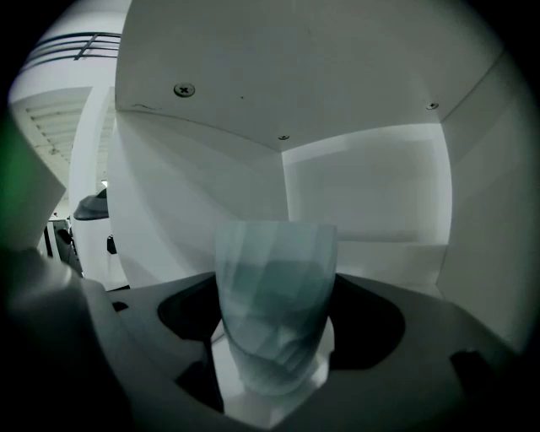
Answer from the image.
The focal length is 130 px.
- What's the camera depth reading for the point at x=283, y=263? A rough figure will do. Say it as you would aloud.
- Six centimetres.
- Does the shelf near x=364, y=181 fall at a range of less than 7.1 centimetres from the camera? Answer yes or no.
- No.
- How far does the cup near x=275, y=294 lie from the point of view of this shot? A rough figure will do. Say it as you would aloud.
- Six centimetres.
- Find the distance between the point at x=328, y=250 and the camera. A rough figure will do. Say it as you would aloud.
- Seven centimetres.
- Is the point at x=282, y=186 nearer than 47 centimetres to the camera or not? Answer yes or no.
- Yes.
